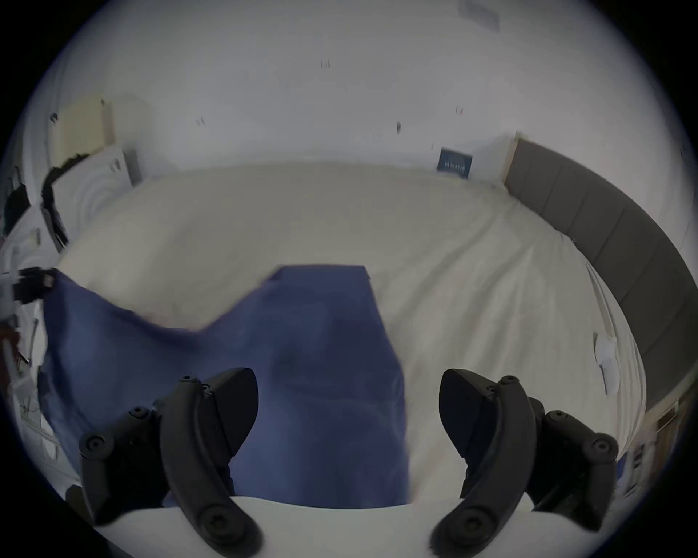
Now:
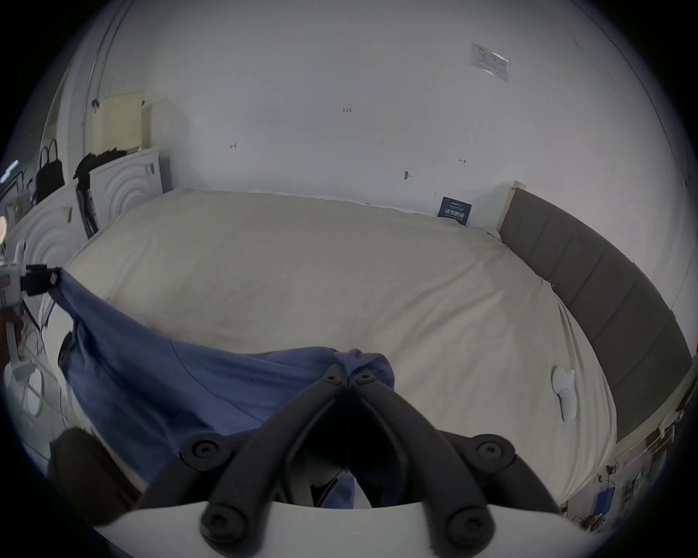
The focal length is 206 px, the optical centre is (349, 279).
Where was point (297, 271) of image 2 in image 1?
[282, 243]
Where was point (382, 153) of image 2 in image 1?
[369, 105]
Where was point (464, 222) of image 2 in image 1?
[465, 176]
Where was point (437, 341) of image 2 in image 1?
[484, 317]
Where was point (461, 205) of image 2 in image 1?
[461, 158]
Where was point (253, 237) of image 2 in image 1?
[224, 211]
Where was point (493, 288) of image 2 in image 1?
[522, 245]
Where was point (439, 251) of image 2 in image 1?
[452, 204]
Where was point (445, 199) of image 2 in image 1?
[443, 152]
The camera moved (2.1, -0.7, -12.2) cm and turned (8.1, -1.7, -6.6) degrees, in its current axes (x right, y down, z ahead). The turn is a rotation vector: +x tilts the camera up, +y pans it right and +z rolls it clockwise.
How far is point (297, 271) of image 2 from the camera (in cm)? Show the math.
Same point in image 1: (282, 243)
Lens distortion: small
Corrected for the turn = (282, 243) rotated by (-8.1, 1.7, 6.6) degrees = (293, 266)
Parallax in y = 266 − 271 = -5 px, too small to triangulate
Depth by eye ≈ 45.6 cm
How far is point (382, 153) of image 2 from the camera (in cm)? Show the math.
Same point in image 1: (369, 105)
Lens distortion: too large to triangulate
Depth by eye ≈ 89.6 cm
